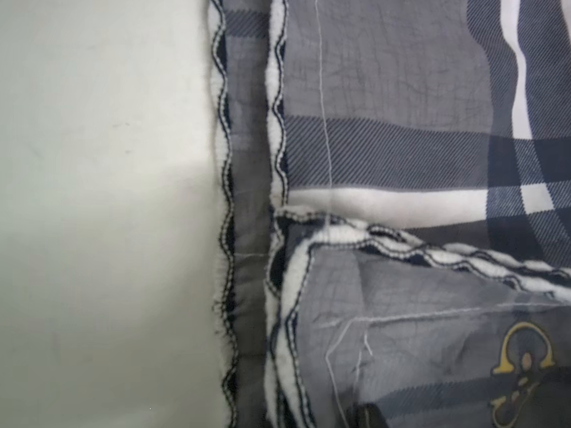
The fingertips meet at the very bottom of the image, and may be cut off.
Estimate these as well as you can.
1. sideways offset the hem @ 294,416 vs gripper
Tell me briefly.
Looks like 0.3 inches to the left.
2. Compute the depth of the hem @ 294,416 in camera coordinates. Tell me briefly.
About 2.9 inches from the camera.
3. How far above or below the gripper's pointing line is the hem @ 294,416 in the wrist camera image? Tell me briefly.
Around 0.8 inches up, I think.
